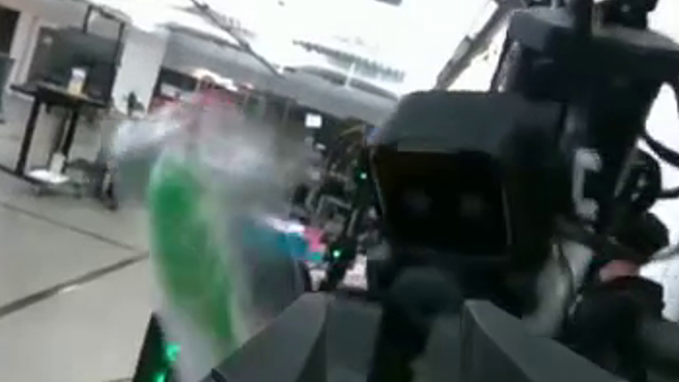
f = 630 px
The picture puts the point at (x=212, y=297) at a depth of 0.09 m.
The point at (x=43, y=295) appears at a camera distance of 3.42 m.
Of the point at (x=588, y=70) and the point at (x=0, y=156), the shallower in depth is the point at (x=588, y=70).
